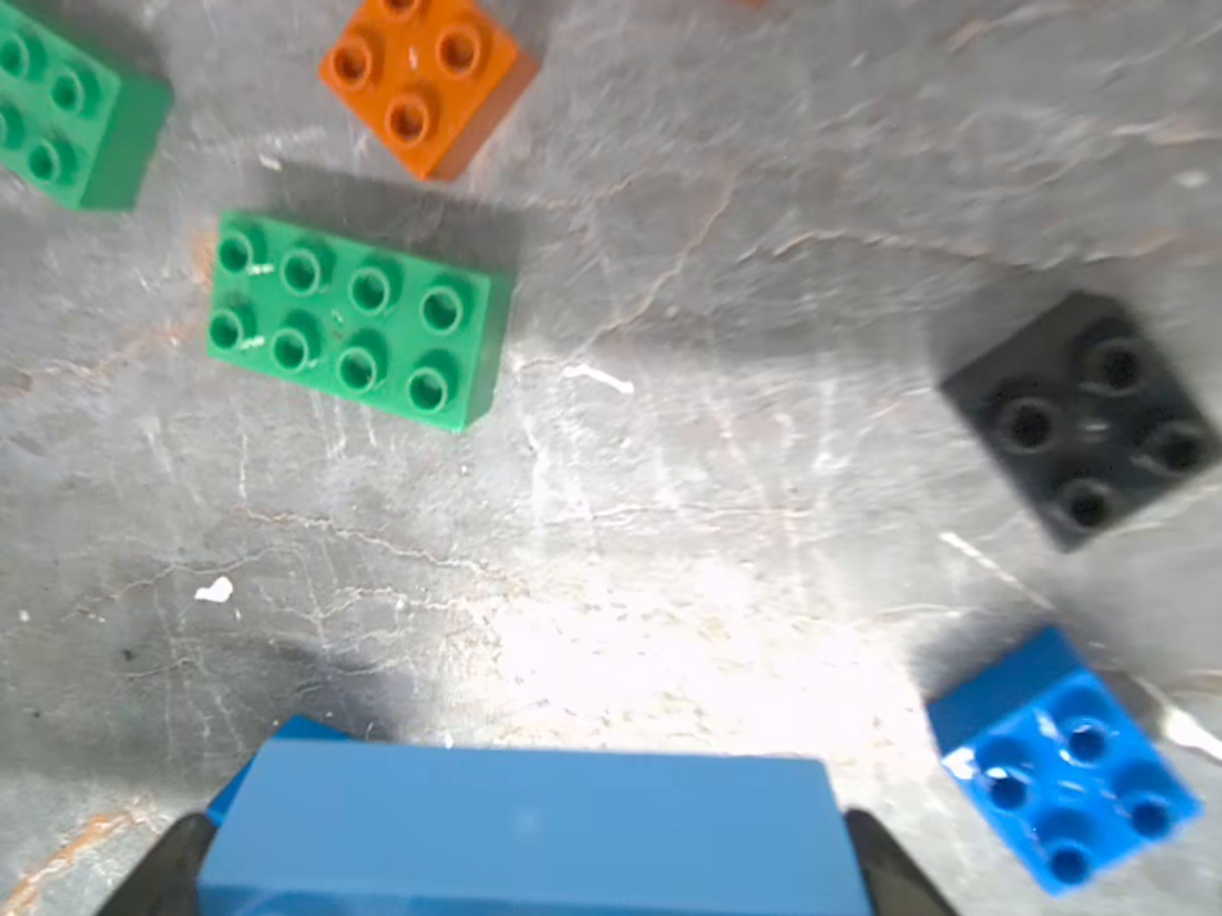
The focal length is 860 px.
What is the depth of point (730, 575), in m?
0.190
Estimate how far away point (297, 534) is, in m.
0.217
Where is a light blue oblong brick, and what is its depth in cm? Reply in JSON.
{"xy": [530, 823], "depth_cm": 8.5}
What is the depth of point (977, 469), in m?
0.174
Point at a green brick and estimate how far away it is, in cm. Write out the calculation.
Position in the image: (360, 322)
Edge pixels: (213, 288), (498, 357)
Span in the image = sqrt((498 - 213)^2 + (357 - 288)^2) = 293 px
True span: about 6.6 cm
Depth = focal length * true span / span in the image = 860 * 6.6 / 293 = 19.4 cm
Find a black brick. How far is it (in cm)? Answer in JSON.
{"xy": [1083, 415], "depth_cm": 15.0}
